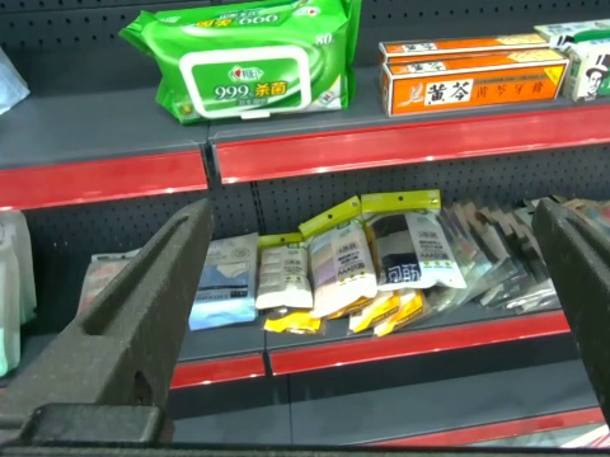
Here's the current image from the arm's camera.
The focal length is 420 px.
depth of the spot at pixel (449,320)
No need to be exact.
70 centimeters, roughly.
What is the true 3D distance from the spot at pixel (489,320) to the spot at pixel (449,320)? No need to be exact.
About 7 centimeters.
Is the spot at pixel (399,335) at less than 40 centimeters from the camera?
no
